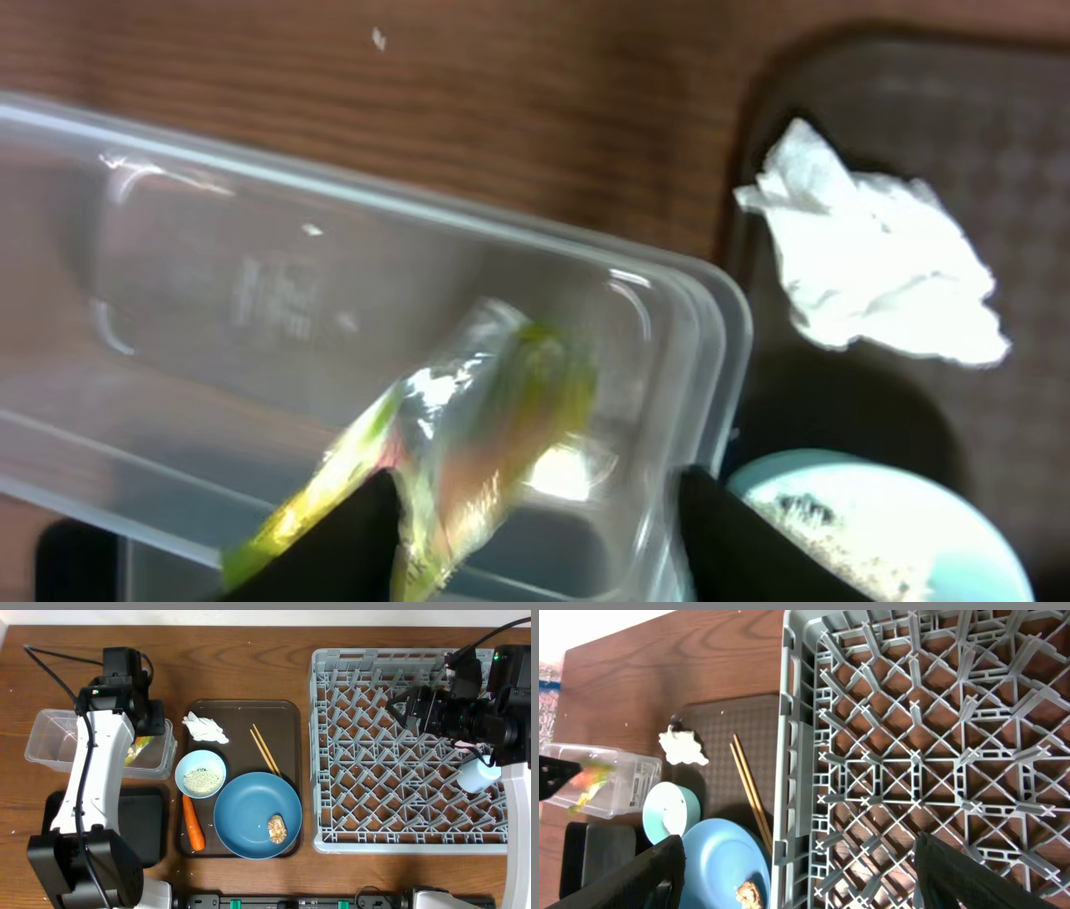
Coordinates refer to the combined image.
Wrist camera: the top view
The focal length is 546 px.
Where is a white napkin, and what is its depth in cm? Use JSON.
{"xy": [878, 269], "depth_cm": 20.3}
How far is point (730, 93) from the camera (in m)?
0.232
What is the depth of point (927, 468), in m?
0.230
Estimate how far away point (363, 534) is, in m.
0.075
